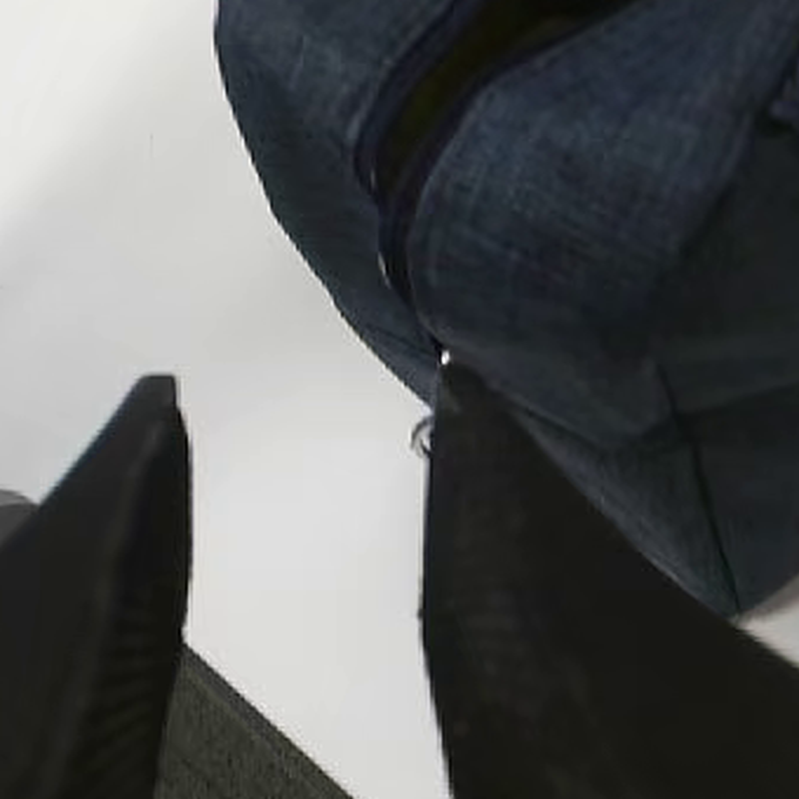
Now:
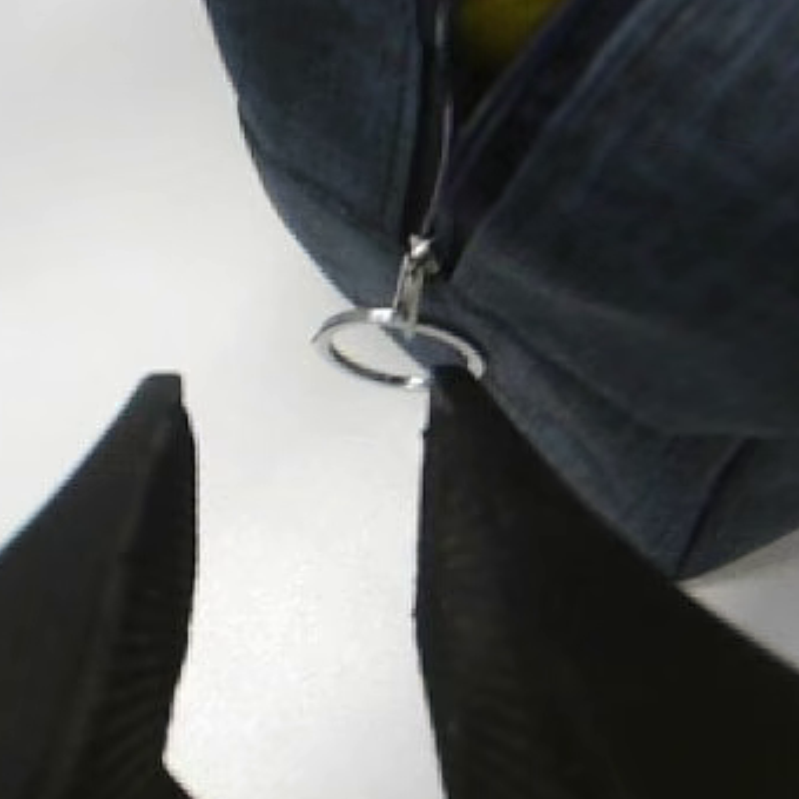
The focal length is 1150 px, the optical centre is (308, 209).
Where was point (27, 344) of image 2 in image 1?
[253, 518]
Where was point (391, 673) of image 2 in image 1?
hidden
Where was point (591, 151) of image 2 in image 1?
[434, 246]
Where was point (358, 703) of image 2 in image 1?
hidden
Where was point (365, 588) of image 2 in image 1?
hidden
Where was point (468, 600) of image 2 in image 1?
on the gripper
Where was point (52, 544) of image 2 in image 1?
on the gripper
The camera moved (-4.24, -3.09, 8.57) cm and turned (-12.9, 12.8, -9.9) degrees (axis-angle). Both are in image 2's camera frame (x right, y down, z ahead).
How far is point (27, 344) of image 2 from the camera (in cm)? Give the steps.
In image 1: (253, 518)
Lens distortion: small
Corrected for the turn = (253, 518) rotated by (12.9, -12.8, 9.9) degrees = (-36, 223)
Shift in y = 223 − 344 = -121 px
Pixels from centre = 223 − 209 = 14 px
Depth = (focal length × move down − pixels from centre × move ahead) ÷ shift = (1150 × (-3.09) − 14 × 8.57) ÷ (-121) = (-3553.5 − 119.98) ÷ (-121) = -3673.48 ÷ (-121) = 30.4 cm
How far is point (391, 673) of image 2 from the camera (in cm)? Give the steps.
In image 1: hidden, so can't triangulate
Depth by eye ≈ 23.9 cm
